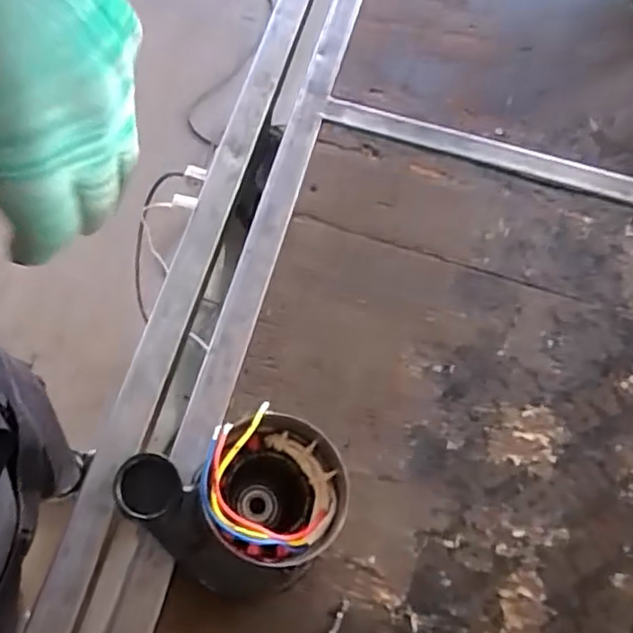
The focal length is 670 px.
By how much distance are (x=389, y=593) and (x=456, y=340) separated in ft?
0.79

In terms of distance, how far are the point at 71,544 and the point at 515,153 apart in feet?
1.98

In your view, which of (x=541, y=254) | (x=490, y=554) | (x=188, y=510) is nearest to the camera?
(x=188, y=510)

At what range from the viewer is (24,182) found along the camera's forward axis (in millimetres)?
202

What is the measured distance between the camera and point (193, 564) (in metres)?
0.53

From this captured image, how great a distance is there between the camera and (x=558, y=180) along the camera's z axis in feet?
2.50

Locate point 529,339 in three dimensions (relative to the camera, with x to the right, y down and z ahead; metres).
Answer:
(0.199, 0.022, 0.679)

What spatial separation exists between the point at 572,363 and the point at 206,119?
117.1 centimetres

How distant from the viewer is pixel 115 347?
53.72 inches

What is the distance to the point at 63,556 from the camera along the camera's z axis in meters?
0.54

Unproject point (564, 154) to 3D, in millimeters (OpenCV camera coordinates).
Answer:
(267, -178, 780)

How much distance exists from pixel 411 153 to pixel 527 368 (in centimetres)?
25.8

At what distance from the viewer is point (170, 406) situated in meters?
1.31

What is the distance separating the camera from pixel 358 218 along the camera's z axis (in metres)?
0.71

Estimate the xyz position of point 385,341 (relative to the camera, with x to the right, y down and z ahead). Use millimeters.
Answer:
(63, 24, 660)

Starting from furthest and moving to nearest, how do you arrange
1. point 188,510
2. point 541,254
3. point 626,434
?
point 541,254 > point 626,434 > point 188,510

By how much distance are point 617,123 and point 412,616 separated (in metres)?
0.57

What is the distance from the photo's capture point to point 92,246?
1258 mm

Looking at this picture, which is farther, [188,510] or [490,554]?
[490,554]

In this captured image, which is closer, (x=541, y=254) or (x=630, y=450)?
(x=630, y=450)

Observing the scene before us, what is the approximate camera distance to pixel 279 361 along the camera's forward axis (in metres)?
0.63

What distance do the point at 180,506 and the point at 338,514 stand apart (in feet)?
0.52
